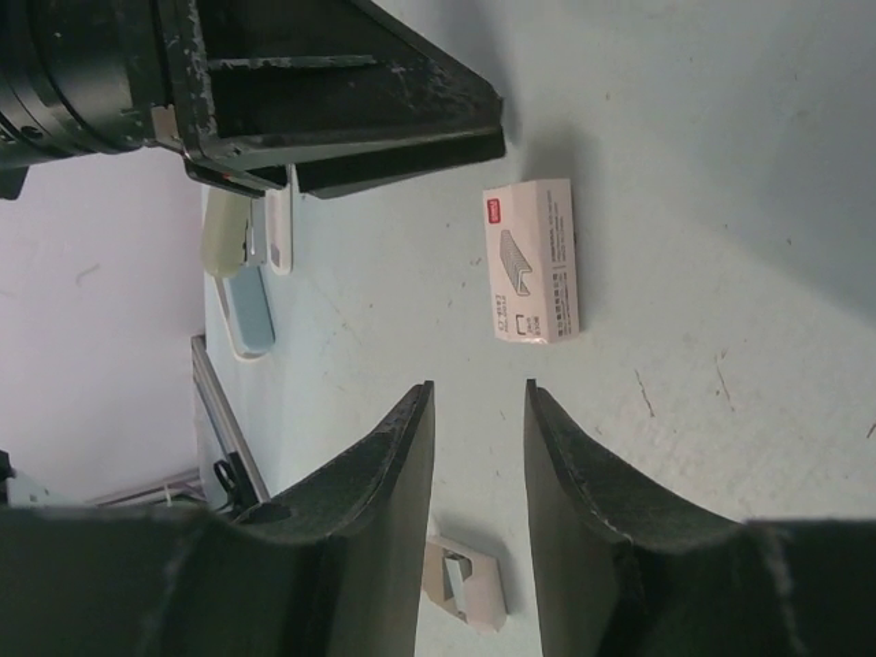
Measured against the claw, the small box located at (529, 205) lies right.
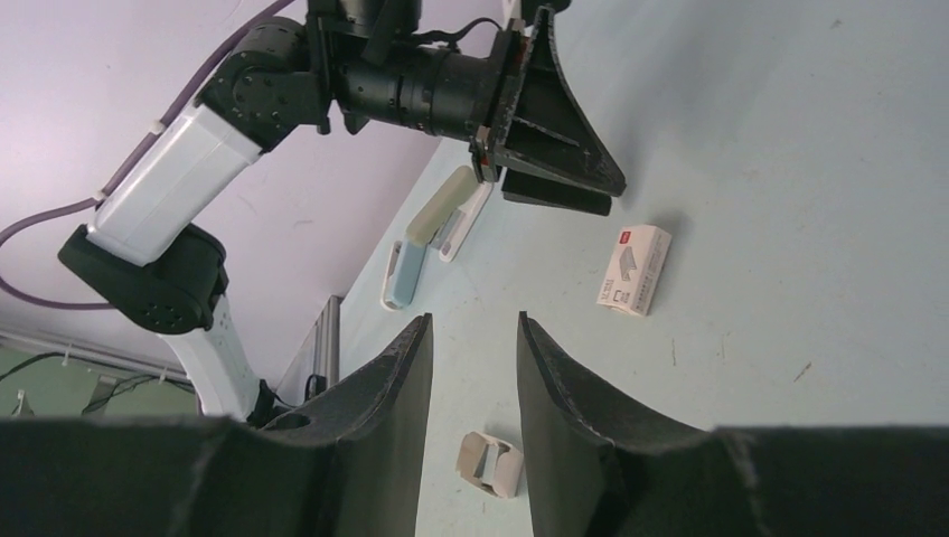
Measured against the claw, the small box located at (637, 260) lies right.
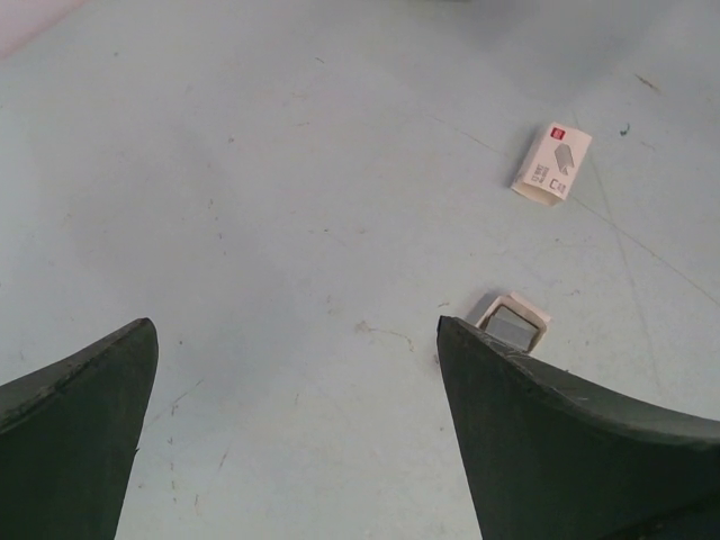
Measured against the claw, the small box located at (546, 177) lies right.
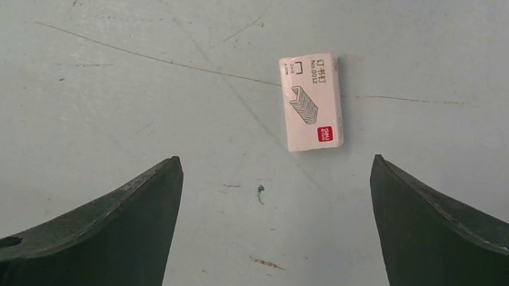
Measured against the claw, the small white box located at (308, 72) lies right.
